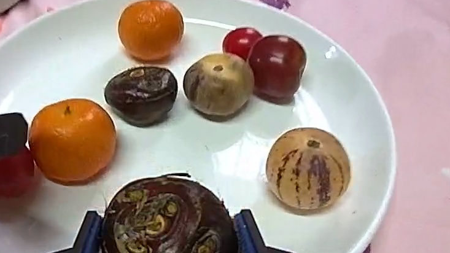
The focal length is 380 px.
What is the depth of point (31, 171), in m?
0.177
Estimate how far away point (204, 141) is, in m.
0.218
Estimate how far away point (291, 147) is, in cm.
16.9
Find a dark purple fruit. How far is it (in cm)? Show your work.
Pixel: (167, 235)
Endpoints: (102, 238), (236, 238)
Apparent size = 236 − 102 = 134 px
Physical size ≈ 3.8 cm
Depth = focal length × physical size ÷ apparent size = 380 × 3.8 ÷ 134 = 10.8 cm
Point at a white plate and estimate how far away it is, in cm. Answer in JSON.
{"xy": [69, 52], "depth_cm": 26.8}
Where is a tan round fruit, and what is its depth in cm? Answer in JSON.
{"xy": [307, 166], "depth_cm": 16.0}
